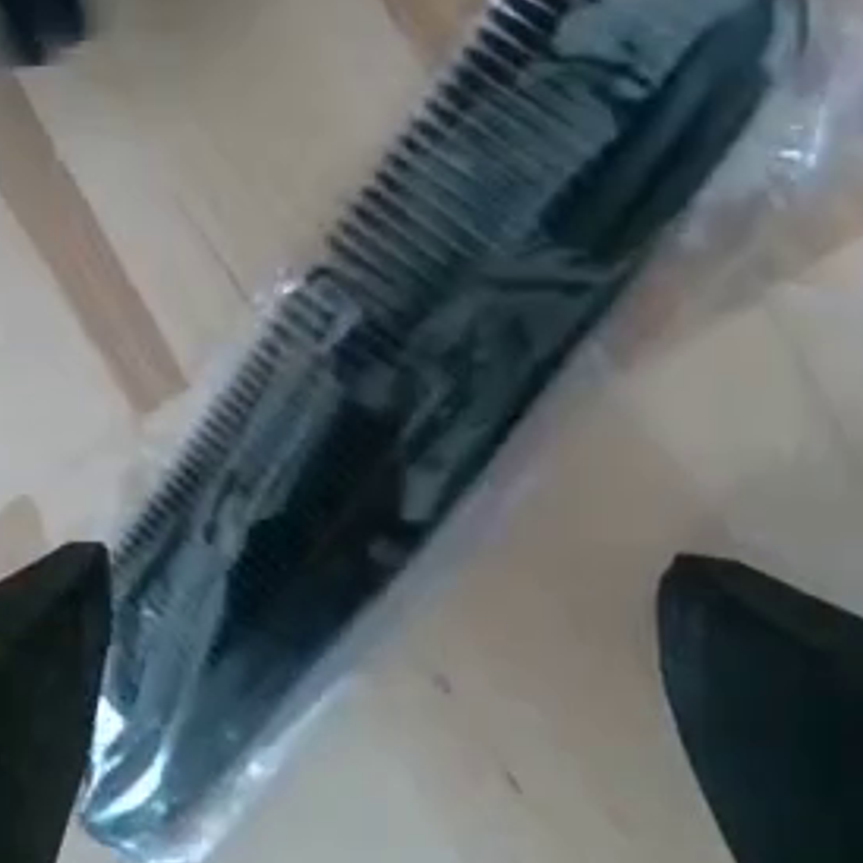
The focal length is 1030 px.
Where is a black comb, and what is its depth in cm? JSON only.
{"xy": [571, 137], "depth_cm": 10.8}
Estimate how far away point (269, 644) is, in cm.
12.4
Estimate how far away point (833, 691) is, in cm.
7.7
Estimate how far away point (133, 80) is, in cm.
12.8
